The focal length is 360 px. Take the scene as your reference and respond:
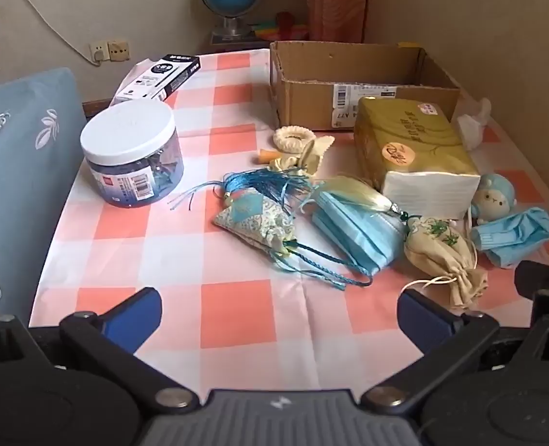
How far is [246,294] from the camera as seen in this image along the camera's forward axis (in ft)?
0.921

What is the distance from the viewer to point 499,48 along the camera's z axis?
1.377 feet

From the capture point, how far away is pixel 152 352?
24.5 centimetres

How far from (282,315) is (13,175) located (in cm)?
69.3

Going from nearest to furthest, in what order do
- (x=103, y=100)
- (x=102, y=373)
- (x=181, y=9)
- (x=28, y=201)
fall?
1. (x=102, y=373)
2. (x=28, y=201)
3. (x=181, y=9)
4. (x=103, y=100)

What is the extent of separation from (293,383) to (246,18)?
1371mm

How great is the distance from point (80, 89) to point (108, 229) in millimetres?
1392

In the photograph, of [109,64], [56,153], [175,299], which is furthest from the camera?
[109,64]

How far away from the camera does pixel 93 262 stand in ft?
0.991

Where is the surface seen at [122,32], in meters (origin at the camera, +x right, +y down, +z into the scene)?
(-0.621, -0.762, 1.216)

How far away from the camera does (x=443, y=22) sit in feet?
1.817

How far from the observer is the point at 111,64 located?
4.304 ft

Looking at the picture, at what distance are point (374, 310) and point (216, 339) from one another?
12.2 centimetres

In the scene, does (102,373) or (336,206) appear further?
(336,206)

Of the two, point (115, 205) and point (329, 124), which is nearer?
point (115, 205)

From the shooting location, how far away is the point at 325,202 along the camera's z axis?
1.003 ft

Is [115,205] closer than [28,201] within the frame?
Yes

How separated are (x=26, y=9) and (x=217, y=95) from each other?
127.7 centimetres

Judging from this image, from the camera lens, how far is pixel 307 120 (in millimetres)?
411

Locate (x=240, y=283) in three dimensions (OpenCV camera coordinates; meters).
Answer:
(-0.027, 0.049, 0.288)

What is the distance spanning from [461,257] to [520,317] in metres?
0.083

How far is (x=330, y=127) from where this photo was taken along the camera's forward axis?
420mm

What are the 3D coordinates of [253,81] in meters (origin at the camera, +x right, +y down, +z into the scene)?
(-0.032, -0.214, 0.517)
